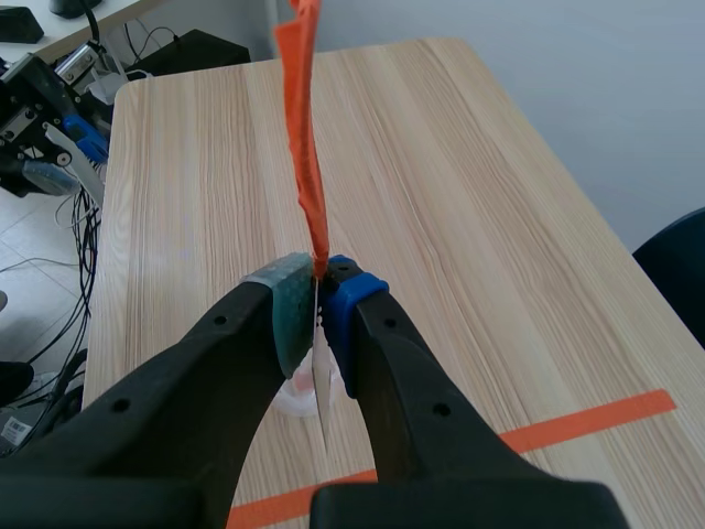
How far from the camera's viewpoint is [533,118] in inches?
40.32

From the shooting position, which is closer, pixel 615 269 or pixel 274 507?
pixel 274 507

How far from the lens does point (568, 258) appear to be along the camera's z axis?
19.45 inches

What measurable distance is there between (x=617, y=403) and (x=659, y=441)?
42mm

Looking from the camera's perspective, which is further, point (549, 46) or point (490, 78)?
point (549, 46)

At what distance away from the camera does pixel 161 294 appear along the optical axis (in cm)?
47.9

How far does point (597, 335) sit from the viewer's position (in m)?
0.436

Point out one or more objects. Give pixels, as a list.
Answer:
- plate (321, 380)
- orange strip (302, 132)

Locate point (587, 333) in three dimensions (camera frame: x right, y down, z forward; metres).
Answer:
(0.234, 0.073, 0.438)

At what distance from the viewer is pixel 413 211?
0.544 meters

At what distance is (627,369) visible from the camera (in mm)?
414

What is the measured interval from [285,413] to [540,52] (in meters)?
0.911

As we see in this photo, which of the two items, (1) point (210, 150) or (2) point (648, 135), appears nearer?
(1) point (210, 150)

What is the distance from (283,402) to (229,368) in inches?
13.45

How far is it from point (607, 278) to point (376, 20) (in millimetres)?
1005

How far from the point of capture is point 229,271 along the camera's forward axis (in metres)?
0.495

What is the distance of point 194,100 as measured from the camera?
0.676 m

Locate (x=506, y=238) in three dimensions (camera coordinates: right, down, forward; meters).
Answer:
(0.175, -0.028, 0.514)
